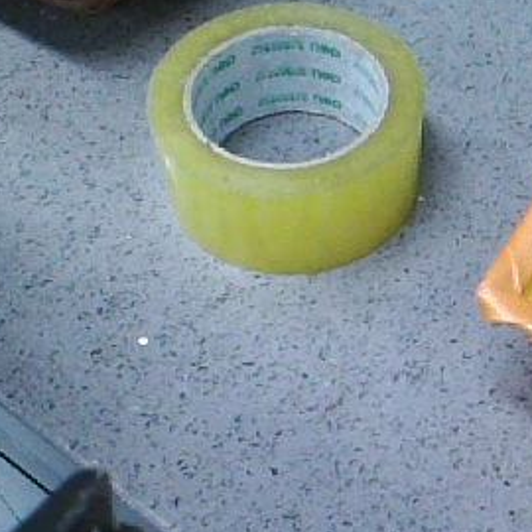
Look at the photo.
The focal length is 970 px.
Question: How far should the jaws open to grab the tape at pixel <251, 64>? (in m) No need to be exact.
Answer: About 0.10 meters, judging by the image.

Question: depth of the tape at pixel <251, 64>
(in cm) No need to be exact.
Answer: Around 42 centimeters.

